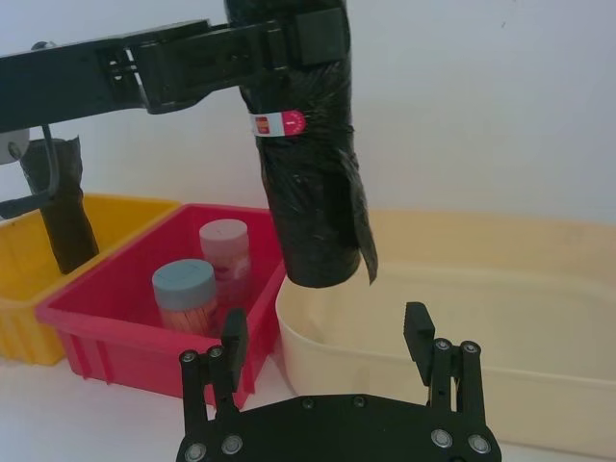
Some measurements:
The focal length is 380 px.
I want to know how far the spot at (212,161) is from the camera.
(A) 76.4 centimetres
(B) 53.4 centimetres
B
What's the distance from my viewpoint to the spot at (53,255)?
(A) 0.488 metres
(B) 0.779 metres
A
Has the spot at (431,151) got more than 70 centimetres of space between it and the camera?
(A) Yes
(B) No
B
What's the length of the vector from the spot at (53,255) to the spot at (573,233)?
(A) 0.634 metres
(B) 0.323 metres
A
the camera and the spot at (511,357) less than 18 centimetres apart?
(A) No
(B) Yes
A
